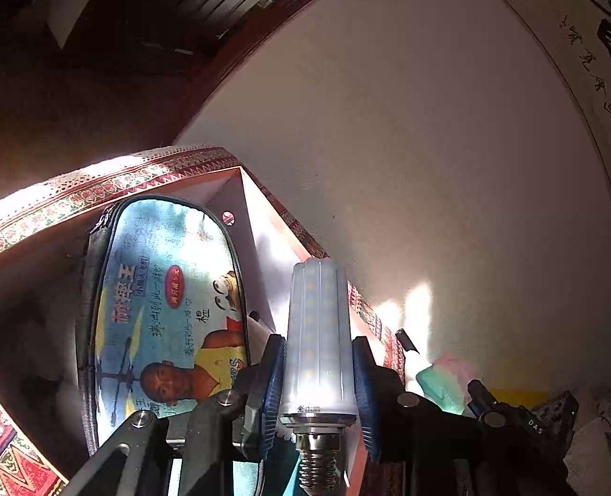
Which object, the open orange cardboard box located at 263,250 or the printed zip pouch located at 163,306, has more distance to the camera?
The open orange cardboard box is the more distant one.
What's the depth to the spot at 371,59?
56.6 centimeters.
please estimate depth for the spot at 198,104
I'd estimate 70.3 centimeters.
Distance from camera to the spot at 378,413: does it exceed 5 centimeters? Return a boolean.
true
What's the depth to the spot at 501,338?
Roughly 74.7 centimeters.
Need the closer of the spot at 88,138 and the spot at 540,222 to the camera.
The spot at 540,222, it seems.
